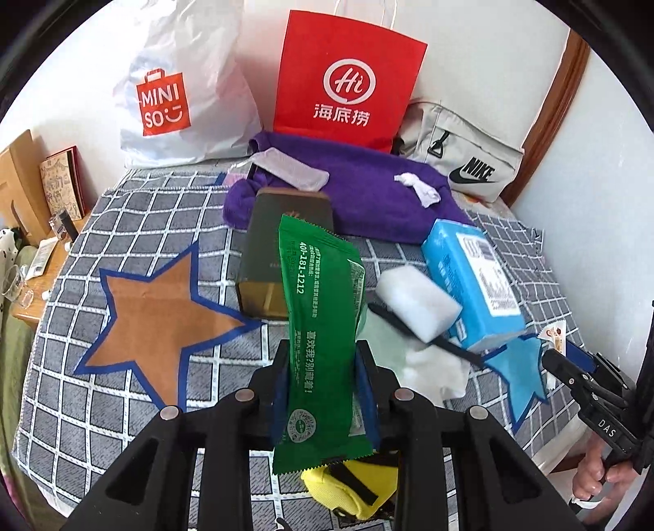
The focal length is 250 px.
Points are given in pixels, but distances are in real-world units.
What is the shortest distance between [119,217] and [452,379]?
43.4cm

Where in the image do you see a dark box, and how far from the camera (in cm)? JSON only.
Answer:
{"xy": [262, 248], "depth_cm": 19.6}

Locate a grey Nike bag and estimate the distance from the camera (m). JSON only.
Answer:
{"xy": [462, 159], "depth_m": 0.414}

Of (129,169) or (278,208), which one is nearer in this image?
(278,208)

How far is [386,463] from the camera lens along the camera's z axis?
16.0 centimetres

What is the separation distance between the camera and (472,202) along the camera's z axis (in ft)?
1.570

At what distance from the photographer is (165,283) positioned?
0.221 meters

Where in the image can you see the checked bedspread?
[122,408]

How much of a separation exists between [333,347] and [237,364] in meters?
0.121

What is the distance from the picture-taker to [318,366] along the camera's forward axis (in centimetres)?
10.6

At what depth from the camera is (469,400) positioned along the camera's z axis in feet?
0.693

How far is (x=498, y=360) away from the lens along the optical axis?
245 millimetres

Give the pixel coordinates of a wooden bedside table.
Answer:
(32, 286)

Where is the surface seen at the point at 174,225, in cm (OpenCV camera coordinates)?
(-18.4, -7.3, 26.8)

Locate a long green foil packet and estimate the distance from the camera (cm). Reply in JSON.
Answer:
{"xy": [323, 318], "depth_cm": 11.2}

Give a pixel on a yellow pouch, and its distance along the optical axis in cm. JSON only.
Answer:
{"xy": [355, 486], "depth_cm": 14.2}

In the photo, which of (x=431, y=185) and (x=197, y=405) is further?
(x=431, y=185)

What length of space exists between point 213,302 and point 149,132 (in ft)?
0.950

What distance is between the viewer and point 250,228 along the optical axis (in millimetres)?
208

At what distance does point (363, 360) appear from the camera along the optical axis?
10.3cm

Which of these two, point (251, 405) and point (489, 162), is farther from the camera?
point (489, 162)

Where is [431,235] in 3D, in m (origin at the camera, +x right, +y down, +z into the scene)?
(0.139, -0.062, 0.298)

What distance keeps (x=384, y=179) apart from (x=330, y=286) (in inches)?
14.11
